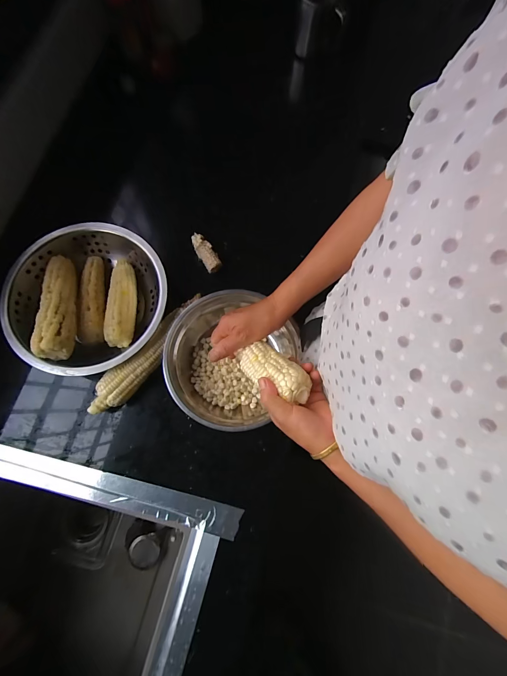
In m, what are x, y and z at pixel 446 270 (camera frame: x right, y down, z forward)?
(0.098, -0.034, 0.148)

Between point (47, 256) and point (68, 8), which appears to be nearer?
point (47, 256)

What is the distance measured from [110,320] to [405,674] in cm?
180.0

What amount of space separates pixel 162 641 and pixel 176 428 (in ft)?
1.011

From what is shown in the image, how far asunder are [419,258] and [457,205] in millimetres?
29

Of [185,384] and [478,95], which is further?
[185,384]

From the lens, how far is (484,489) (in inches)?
5.52

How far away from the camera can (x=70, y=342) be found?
46.8 centimetres

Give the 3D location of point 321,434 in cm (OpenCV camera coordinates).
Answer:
(7.6, 10.8, 32.9)

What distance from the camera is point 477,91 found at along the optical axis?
0.147 metres

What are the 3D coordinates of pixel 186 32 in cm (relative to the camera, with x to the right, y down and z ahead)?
(-16.3, -74.0, 70.9)

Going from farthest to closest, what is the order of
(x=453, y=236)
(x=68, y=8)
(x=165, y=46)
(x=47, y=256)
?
1. (x=165, y=46)
2. (x=68, y=8)
3. (x=47, y=256)
4. (x=453, y=236)

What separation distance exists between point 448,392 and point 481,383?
1.7 cm

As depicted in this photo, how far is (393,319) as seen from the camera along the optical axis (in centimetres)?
17.6

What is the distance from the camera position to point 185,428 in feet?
1.669

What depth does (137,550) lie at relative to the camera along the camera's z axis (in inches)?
24.79

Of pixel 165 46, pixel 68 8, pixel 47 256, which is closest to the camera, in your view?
pixel 47 256

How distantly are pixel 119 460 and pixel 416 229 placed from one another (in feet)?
1.737

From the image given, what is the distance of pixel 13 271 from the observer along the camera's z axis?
50.1 cm

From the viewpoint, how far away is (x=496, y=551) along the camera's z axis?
0.142 meters

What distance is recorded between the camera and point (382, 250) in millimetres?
186

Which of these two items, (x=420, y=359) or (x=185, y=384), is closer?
(x=420, y=359)

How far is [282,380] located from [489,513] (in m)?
0.233
